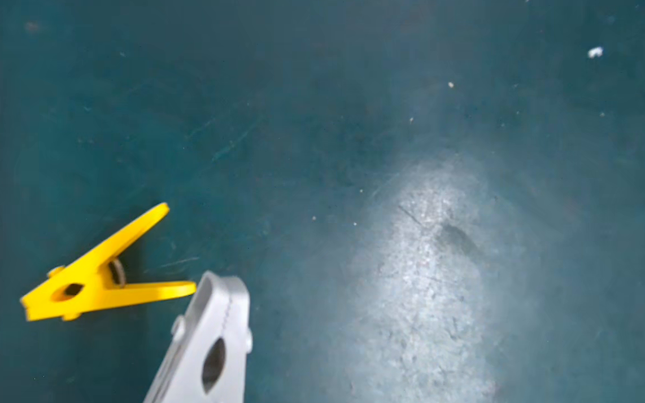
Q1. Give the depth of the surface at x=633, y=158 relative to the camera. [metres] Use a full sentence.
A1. Looking through the camera, the surface at x=633, y=158 is about 0.169m away.

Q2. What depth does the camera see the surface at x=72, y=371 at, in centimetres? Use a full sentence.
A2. Looking through the camera, the surface at x=72, y=371 is about 10.7cm away.

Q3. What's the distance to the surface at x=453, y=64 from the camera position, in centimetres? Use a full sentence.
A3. The distance from the camera to the surface at x=453, y=64 is 15.2cm.

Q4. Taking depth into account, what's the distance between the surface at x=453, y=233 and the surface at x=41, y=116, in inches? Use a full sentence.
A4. Measured point to point, the surface at x=453, y=233 and the surface at x=41, y=116 are 5.7in apart.

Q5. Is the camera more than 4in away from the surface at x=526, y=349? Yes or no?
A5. yes

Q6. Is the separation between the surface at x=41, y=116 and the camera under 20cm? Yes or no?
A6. yes

